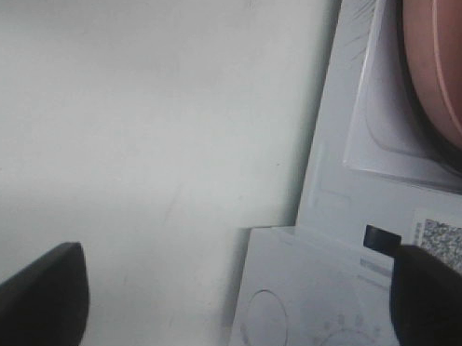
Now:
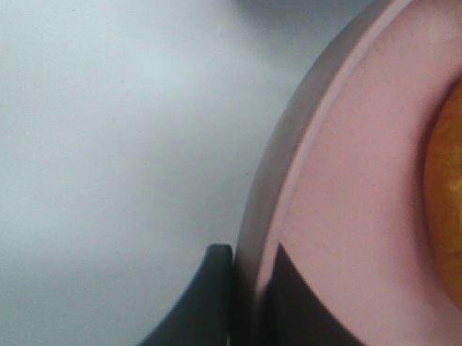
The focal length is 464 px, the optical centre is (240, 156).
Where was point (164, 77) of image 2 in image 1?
out of view
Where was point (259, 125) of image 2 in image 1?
[7, 104]
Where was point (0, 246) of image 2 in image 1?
out of view
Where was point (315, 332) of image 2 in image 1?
on the gripper
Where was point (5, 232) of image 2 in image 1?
out of view
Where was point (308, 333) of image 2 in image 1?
on the gripper
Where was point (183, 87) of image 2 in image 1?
out of view
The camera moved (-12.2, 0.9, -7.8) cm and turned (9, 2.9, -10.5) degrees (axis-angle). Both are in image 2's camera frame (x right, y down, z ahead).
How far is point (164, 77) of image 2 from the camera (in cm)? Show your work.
Same point in image 1: out of view, so can't triangulate
Depth ≈ 24.1 cm
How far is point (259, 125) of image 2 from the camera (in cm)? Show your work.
Same point in image 1: (7, 104)
Lens distortion: small
Without the rotation = (7, 104) rotated by (-9, -2.9, 10.5) degrees = (-13, 132)
Disparity in x = -13 − 259 = -272 px
Pixels from centre = -13 − 240 = -253 px
Depth = (focal length × move right − pixels from centre × move ahead) ÷ disparity = (464 × (-12.2) − (-253) × (-7.8)) ÷ (-272) = (-5660.8 − 1973.4) ÷ (-272) = -7634.2 ÷ (-272) = 28.1 cm
